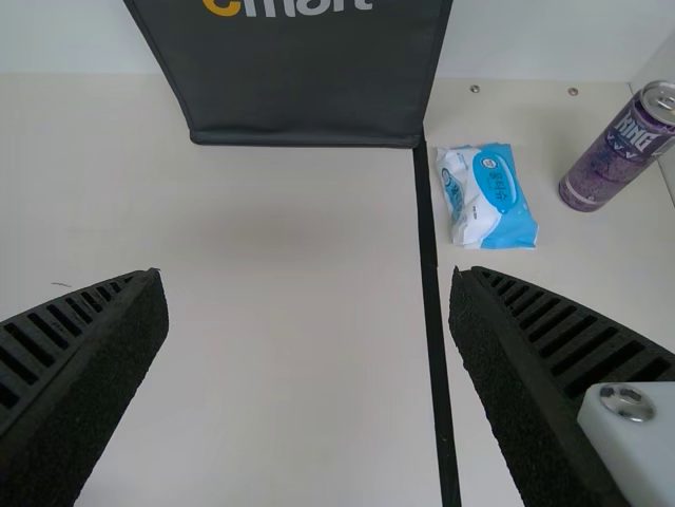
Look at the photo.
Would turning the camera to the right make the white-and-blue pack drift toward the edge of the frame?
=> No.
Would the test x < width / 2 evaluate to true for the white-and-blue pack?
=> No.
